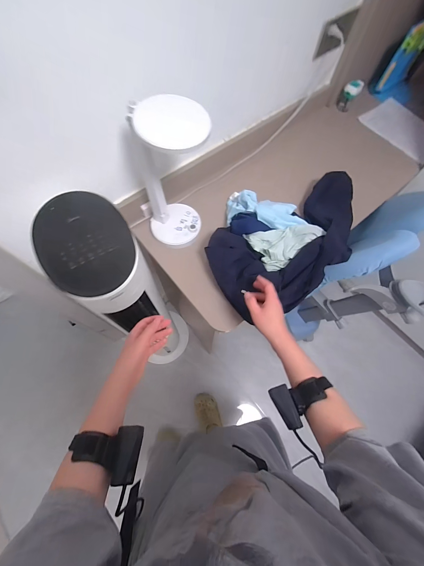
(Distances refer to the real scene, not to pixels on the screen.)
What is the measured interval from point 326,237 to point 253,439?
22.60 inches

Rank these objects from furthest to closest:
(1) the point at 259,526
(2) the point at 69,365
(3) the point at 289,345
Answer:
(2) the point at 69,365
(3) the point at 289,345
(1) the point at 259,526

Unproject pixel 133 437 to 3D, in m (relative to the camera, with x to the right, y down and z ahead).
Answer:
(-0.113, 0.222, 0.351)

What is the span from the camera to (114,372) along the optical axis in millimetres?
408

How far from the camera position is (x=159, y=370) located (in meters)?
1.357

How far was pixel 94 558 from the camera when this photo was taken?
26.8 cm

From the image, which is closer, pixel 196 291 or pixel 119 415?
pixel 119 415

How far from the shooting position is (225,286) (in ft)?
2.087

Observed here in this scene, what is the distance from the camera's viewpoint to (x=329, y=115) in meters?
0.998

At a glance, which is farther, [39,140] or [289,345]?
[39,140]

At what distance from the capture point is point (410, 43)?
81.4cm

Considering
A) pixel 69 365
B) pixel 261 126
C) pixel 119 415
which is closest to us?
pixel 119 415

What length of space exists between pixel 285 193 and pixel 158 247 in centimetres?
85.9

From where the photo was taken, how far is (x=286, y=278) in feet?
2.009

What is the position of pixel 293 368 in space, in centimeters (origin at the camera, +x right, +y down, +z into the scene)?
(14.6, 15.4, 43.8)

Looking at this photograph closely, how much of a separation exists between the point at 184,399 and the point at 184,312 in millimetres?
474

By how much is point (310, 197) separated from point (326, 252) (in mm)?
259

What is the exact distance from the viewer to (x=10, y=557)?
24.9 centimetres

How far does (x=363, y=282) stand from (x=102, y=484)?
2.917 ft

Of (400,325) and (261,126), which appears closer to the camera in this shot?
(261,126)

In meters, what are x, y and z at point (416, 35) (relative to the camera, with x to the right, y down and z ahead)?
(0.671, -0.812, 0.801)

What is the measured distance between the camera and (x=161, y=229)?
716mm

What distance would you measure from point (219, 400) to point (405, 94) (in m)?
1.646
